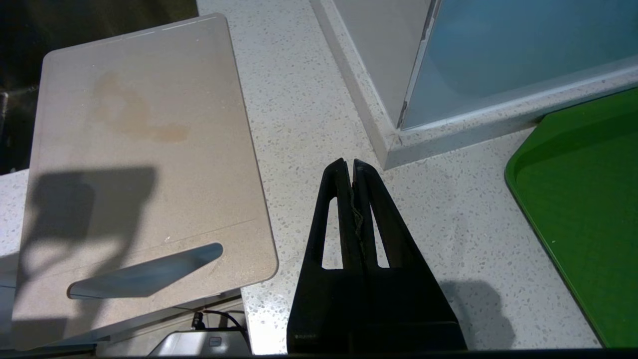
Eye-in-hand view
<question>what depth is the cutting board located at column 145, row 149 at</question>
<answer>39.7 cm</answer>
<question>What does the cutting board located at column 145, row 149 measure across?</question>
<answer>27.3 cm</answer>
